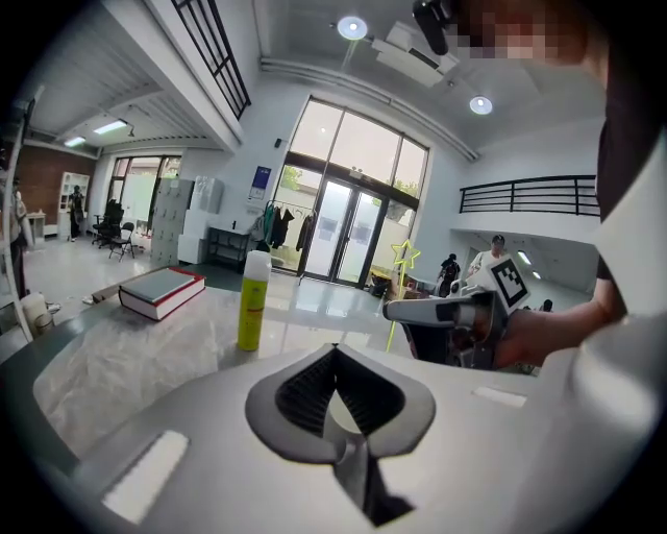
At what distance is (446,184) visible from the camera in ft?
11.565

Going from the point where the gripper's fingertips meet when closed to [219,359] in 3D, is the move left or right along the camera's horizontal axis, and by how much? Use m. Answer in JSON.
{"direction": "left", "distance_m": 0.256}

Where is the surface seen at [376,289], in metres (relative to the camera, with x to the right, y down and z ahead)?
(1.075, 0.556, 3.720)

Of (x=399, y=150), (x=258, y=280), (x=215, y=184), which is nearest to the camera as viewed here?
(x=258, y=280)

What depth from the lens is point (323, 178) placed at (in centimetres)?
326.6

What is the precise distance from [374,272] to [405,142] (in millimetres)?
3719

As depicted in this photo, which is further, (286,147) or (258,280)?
(286,147)

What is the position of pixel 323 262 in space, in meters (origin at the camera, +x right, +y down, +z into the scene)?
(-0.212, -0.102, 3.739)

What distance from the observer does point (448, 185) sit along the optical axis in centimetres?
354.1

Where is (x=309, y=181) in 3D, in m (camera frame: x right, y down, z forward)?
(-0.524, -1.895, 3.255)

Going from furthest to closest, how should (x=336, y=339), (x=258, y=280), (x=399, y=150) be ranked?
(x=399, y=150)
(x=336, y=339)
(x=258, y=280)

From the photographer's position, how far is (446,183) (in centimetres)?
352.2

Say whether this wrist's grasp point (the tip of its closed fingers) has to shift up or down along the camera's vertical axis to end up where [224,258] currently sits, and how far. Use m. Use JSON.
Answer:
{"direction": "up", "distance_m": 0.227}

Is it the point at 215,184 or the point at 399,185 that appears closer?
the point at 215,184

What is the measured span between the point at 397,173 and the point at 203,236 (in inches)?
181.44

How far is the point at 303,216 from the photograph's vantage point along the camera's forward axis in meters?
3.322

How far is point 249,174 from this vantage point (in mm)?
2723

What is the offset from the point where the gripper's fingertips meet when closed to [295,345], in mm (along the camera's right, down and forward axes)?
(-112, 169, 298)

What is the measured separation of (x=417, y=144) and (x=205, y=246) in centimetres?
579.5

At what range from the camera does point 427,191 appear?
347.6 centimetres

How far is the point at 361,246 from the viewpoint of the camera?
382.3 centimetres

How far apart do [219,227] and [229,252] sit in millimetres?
546

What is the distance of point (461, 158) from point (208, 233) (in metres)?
6.939

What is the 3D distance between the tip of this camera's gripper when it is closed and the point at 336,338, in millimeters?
428

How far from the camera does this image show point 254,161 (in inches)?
105.62

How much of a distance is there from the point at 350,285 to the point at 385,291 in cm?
87.4

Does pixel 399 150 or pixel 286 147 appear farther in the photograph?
pixel 399 150
